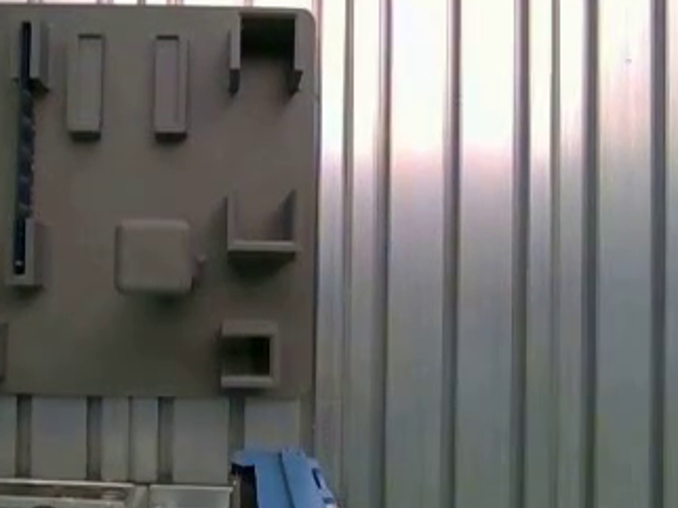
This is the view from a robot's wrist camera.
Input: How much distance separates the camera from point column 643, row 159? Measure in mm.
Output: 500mm
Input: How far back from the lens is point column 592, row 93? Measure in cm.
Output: 50.0cm
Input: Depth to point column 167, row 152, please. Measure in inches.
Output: 17.9in
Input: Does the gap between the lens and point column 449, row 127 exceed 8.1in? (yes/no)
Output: Yes
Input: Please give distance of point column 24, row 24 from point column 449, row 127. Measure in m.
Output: 0.242m
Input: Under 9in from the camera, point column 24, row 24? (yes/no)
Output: No
